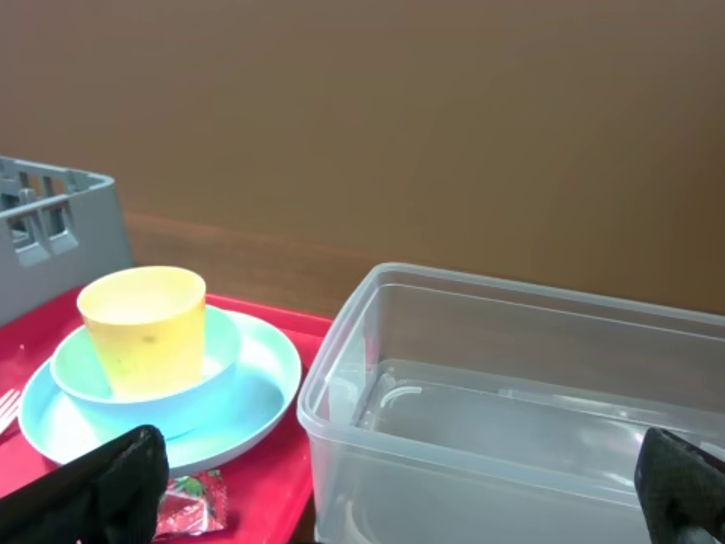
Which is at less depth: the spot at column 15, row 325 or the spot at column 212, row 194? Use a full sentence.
Of the spot at column 15, row 325 and the spot at column 212, row 194, the camera is closer to the spot at column 15, row 325.
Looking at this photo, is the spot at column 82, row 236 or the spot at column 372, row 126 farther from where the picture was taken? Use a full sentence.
Out of the spot at column 82, row 236 and the spot at column 372, row 126, the one further from the camera is the spot at column 372, row 126.
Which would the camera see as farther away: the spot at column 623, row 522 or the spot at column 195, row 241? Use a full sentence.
Between the spot at column 623, row 522 and the spot at column 195, row 241, the greater distance from the camera belongs to the spot at column 195, row 241.
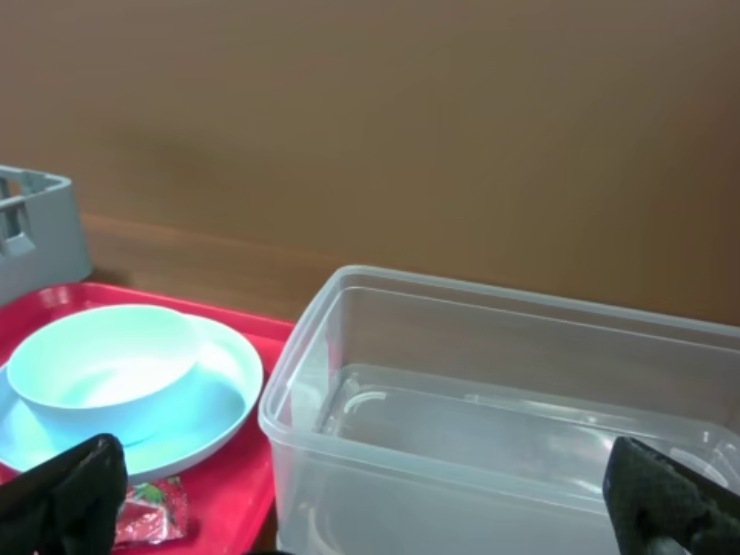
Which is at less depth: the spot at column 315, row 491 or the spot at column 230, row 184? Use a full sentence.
Of the spot at column 315, row 491 and the spot at column 230, row 184, the camera is closer to the spot at column 315, row 491.
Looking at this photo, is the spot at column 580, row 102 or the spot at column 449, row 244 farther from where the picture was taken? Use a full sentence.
Out of the spot at column 580, row 102 and the spot at column 449, row 244, the one further from the camera is the spot at column 449, row 244.
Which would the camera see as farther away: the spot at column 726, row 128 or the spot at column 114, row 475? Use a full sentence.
Between the spot at column 726, row 128 and the spot at column 114, row 475, the greater distance from the camera belongs to the spot at column 726, row 128.
